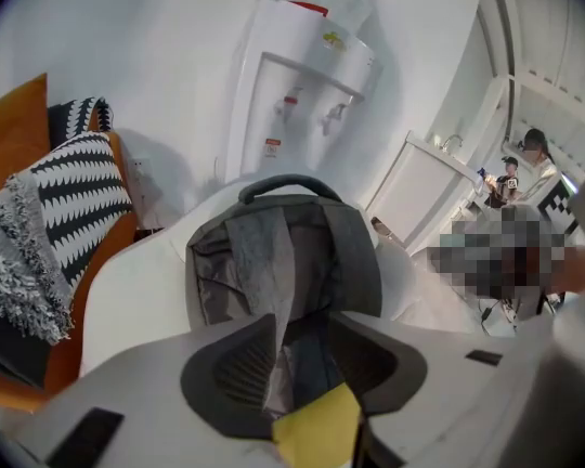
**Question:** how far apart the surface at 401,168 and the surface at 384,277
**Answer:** approximately 86.4 cm

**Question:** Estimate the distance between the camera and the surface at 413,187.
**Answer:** approximately 85.4 cm

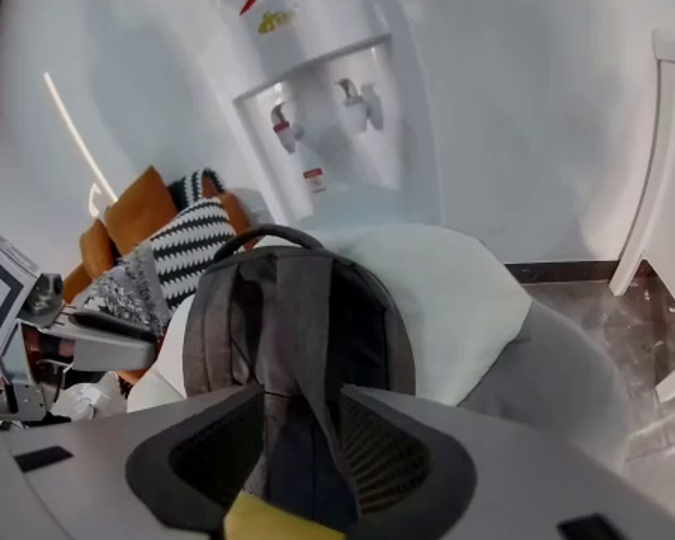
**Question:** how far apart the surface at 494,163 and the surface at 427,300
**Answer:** approximately 49.6 cm

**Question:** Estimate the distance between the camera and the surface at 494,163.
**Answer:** approximately 51.2 cm

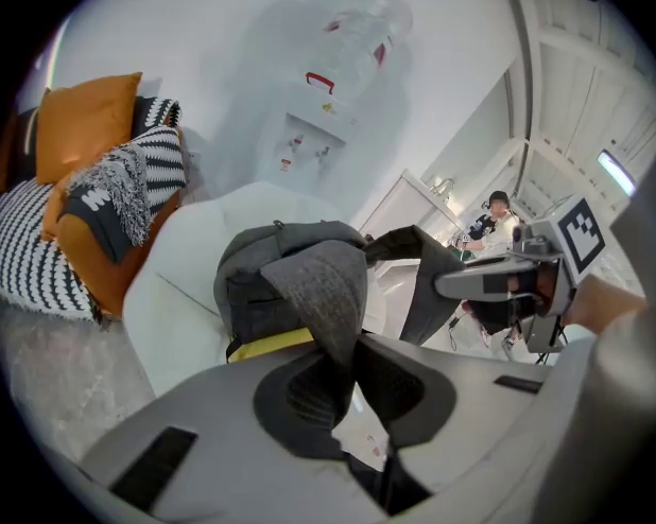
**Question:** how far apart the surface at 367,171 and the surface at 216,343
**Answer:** approximately 116.8 cm

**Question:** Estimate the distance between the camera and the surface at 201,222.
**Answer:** approximately 36.9 cm

